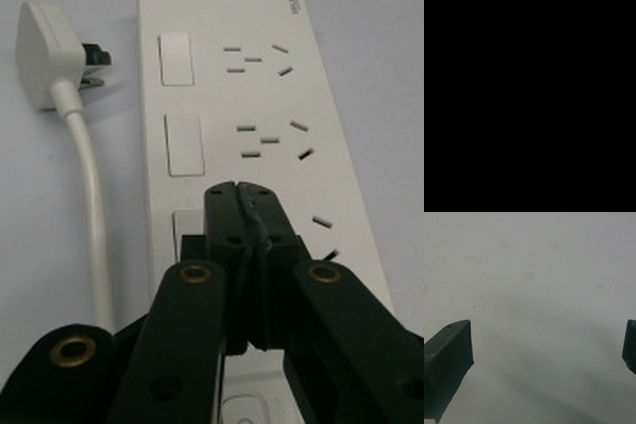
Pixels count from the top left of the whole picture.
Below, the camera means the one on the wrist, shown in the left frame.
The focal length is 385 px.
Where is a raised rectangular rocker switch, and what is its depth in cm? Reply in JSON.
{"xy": [177, 59], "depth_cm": 17.1}
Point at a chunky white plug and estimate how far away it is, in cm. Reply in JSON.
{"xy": [46, 48], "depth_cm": 15.2}
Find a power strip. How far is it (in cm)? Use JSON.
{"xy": [251, 113], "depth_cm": 16.4}
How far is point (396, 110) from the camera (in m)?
0.206
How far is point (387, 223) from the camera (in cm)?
17.8
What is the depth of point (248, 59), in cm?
17.7
